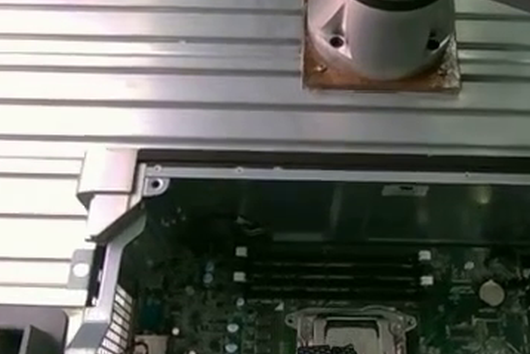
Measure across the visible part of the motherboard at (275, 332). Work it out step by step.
Physical span ~ 30.2 cm
Edge pixels: (136, 336), (528, 327)
Span in pixels = sqrt((528 - 136)**2 + (336 - 327)**2) = 392 px
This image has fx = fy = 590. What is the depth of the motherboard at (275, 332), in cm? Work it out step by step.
Depth = focal length * physical span / span in pixels = 590 * 30.2 / 392 = 45.5 cm
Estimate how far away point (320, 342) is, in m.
0.446
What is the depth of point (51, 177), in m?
0.539
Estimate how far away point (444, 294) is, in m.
0.472
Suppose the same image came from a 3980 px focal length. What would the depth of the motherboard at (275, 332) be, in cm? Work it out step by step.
Depth = focal length * physical span / span in pixels = 3980 * 30.2 / 392 = 306.6 cm
